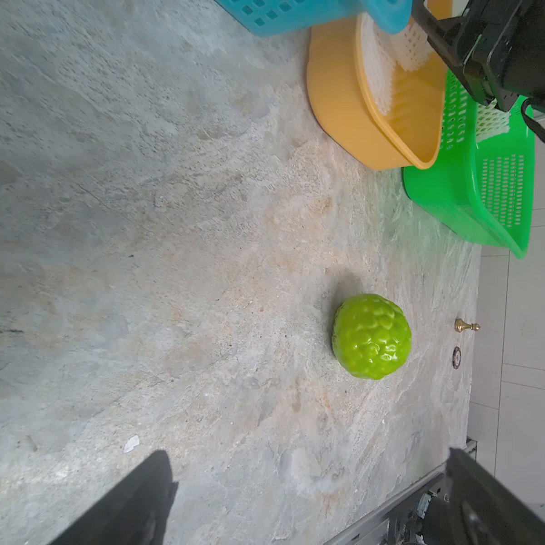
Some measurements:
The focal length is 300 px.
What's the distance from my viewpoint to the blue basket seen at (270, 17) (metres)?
0.199
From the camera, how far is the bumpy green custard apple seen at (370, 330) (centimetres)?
25.9
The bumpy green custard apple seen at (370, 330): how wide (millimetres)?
69
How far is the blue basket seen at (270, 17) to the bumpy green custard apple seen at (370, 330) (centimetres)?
22.2
